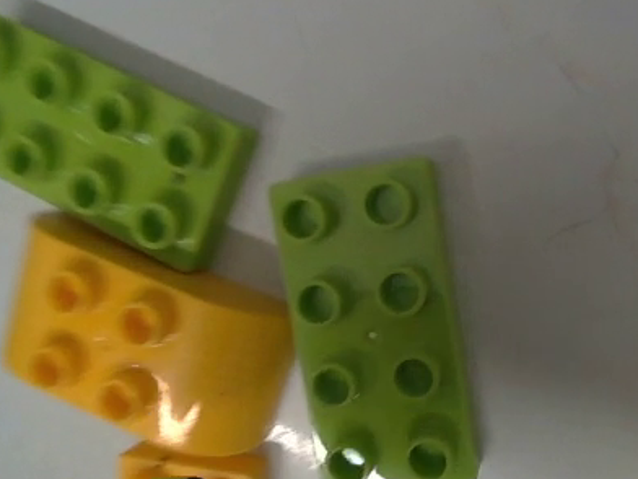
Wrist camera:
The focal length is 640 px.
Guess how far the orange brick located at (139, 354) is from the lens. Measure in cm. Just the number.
12.6
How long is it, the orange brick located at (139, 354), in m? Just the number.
0.058
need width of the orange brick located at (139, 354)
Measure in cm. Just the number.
3.2
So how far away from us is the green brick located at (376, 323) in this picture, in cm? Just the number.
12.4
